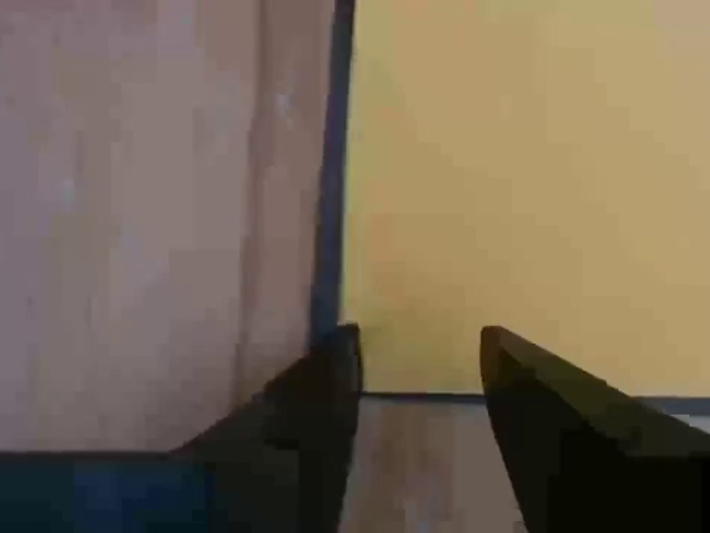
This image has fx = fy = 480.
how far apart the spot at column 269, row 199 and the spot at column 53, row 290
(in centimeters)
It's about 5.1 cm.
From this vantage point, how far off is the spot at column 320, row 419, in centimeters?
6.6 cm or so.
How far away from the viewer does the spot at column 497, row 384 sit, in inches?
It's roughly 3.6 in from the lens.
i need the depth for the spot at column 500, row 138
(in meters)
Roughly 0.141 m.
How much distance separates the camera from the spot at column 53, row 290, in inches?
Around 4.1 in.
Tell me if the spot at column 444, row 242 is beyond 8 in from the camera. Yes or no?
No.
